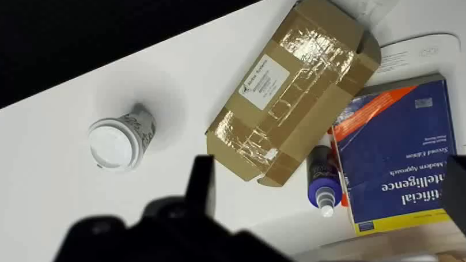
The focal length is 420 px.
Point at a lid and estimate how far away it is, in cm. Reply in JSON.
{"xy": [112, 145], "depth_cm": 65.2}
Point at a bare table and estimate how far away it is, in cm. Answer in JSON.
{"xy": [20, 190], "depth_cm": 84.0}
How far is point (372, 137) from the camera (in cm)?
69.5
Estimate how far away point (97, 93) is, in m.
0.76
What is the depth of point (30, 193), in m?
0.84
